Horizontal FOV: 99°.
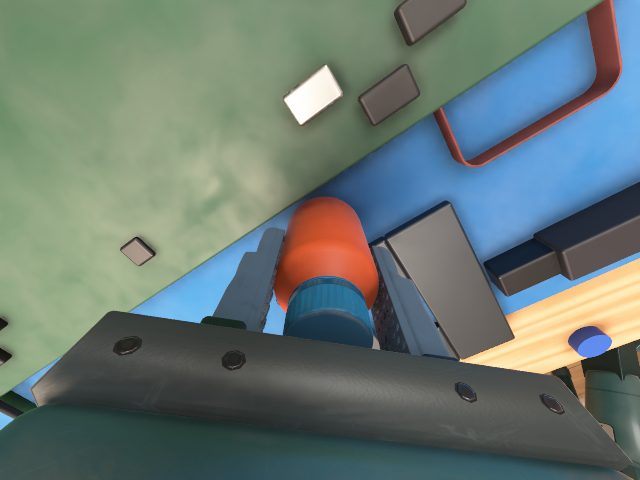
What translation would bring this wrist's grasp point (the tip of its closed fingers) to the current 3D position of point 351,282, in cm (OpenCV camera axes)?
(0.9, 0.9, -4.7)

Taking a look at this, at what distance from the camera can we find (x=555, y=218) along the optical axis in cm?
17.7

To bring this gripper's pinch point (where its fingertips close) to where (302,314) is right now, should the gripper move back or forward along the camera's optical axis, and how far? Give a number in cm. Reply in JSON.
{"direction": "back", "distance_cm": 6.3}

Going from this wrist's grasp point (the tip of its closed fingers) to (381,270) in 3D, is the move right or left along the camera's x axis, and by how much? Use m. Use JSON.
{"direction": "right", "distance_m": 0.026}

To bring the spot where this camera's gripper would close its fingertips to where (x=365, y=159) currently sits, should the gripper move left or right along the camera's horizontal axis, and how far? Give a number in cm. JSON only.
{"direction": "right", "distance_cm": 2.4}

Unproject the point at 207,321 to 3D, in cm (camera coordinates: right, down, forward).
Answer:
(-3.1, 2.2, 7.5)

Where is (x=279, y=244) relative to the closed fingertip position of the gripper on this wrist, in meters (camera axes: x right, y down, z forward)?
(-0.022, -0.005, -0.023)

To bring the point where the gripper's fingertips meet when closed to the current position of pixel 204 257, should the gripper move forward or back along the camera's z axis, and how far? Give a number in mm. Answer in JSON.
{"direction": "forward", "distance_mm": 23}

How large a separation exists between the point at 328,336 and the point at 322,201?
0.09m

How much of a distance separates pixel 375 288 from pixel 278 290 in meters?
0.04

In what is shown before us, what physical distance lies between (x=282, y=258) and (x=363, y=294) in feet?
0.12

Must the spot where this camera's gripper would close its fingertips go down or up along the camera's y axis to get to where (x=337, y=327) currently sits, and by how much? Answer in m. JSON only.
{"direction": "down", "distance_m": 0.022}

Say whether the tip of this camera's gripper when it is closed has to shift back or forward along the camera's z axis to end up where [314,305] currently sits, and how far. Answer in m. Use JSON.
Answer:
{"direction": "back", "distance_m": 0.063}

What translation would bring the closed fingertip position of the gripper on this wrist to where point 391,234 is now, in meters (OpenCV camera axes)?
(0.043, -0.011, 0.023)

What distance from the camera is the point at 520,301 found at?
0.21 metres

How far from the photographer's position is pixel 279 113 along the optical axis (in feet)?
0.45

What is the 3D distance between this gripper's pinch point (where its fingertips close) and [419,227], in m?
0.06

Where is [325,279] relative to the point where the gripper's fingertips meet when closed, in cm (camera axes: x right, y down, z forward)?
(-0.1, 0.8, -4.9)

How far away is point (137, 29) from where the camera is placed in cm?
12.3

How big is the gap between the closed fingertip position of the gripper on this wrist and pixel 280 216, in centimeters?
4.4
